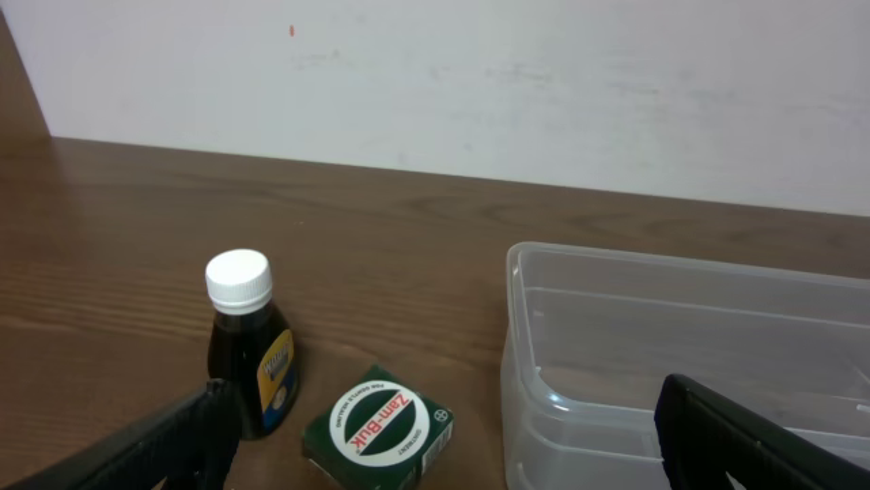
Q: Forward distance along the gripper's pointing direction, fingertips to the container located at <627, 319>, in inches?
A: 8.1 in
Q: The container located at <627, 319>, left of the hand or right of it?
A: right
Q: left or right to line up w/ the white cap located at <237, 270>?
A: left
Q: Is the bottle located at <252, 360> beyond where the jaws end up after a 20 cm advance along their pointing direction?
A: nope
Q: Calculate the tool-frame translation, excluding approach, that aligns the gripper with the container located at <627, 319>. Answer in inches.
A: 5.7 in right, then 4.9 in down
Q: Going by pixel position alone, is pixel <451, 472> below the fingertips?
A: yep
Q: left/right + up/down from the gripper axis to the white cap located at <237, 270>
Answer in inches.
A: 3.9 in left, then 1.4 in down
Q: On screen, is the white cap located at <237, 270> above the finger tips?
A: yep
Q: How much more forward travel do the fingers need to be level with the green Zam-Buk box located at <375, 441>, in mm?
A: 97 mm
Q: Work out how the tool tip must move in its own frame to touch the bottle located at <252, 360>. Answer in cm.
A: 9.7 cm left, then 8.3 cm down, then 11.0 cm forward
